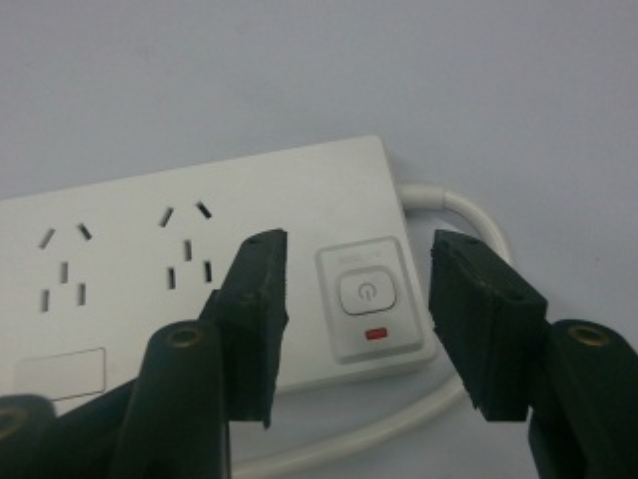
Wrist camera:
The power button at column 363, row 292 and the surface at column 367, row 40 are 13.7 cm apart.
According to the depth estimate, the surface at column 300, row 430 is 15.3 cm from the camera.
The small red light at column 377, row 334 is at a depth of 13.7 cm.
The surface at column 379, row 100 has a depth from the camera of 20.1 cm.
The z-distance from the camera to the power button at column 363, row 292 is 14.2 cm.
